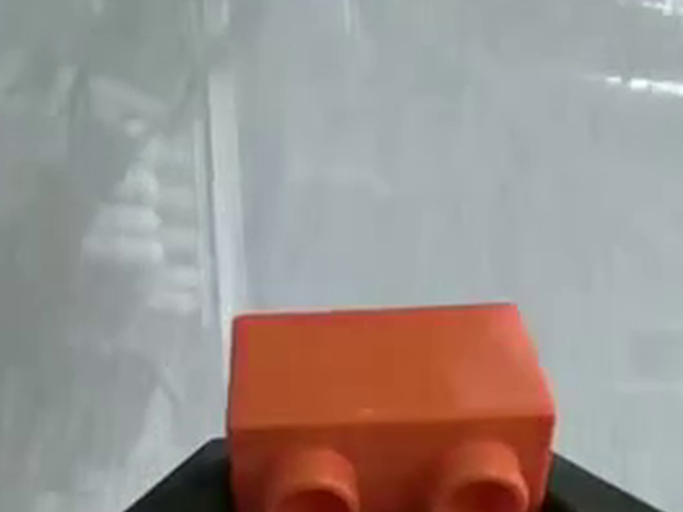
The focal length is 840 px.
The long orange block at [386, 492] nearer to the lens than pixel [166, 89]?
Yep.

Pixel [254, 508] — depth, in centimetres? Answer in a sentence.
In camera coordinates, pixel [254, 508] has a depth of 8.6 centimetres.

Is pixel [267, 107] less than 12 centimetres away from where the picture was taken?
Nope.

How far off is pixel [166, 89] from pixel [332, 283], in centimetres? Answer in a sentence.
As the crow flies, pixel [332, 283] to pixel [166, 89] is 8.0 centimetres.

